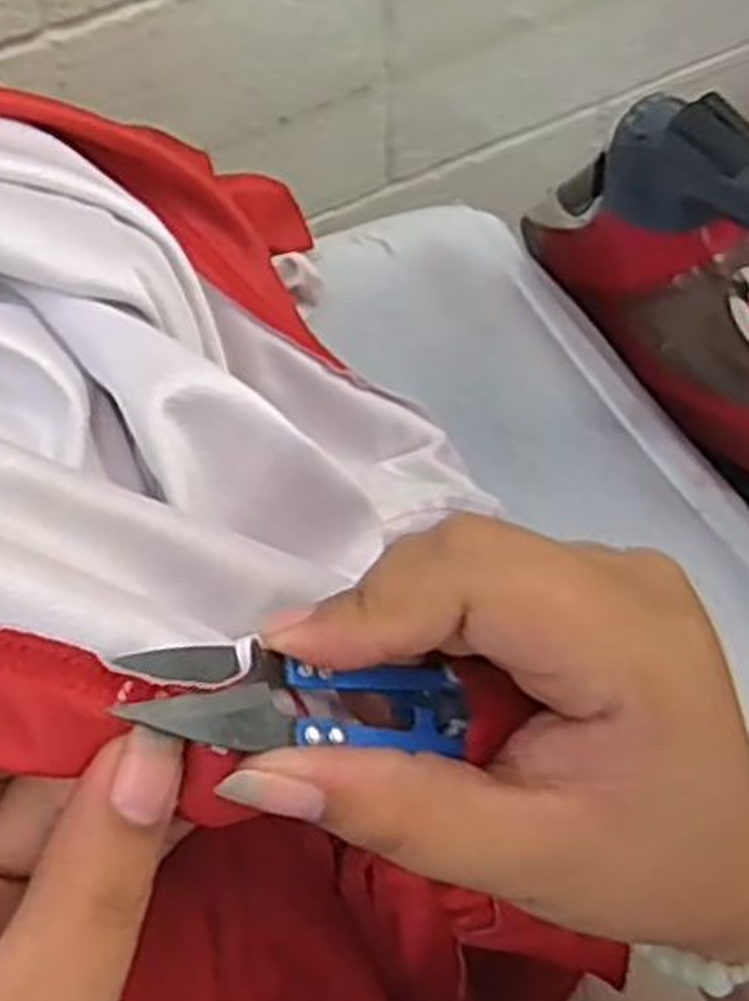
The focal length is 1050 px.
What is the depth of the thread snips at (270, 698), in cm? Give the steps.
Edges: (114, 711), (471, 716)
Real size ≈ 6.8 cm
Apparent size = √((471 − 114)² + (716 − 711)²) = 357 px
Depth = focal length × real size ÷ apparent size = 1050 × 6.8 ÷ 357 = 20.0 cm
